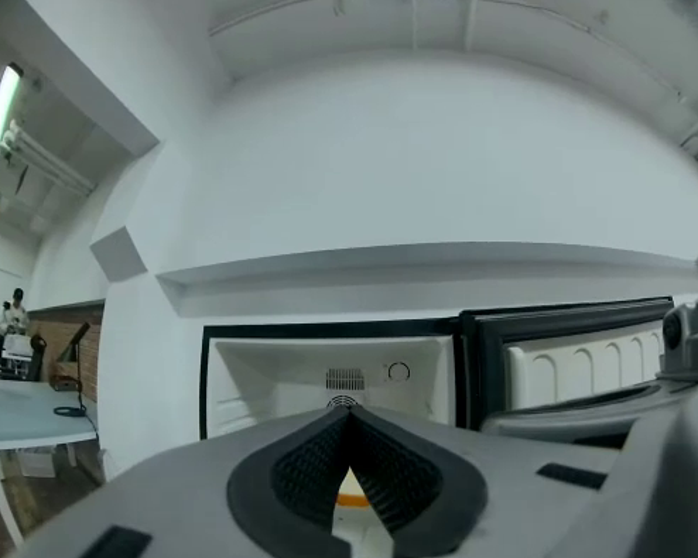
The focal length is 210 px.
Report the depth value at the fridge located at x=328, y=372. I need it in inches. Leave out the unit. 17.4
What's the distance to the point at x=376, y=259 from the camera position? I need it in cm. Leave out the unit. 62.8
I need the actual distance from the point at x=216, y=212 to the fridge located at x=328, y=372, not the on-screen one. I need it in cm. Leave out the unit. 68.4
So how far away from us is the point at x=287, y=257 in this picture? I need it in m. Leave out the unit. 0.607
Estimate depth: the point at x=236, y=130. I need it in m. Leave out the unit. 0.891
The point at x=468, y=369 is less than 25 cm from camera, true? yes
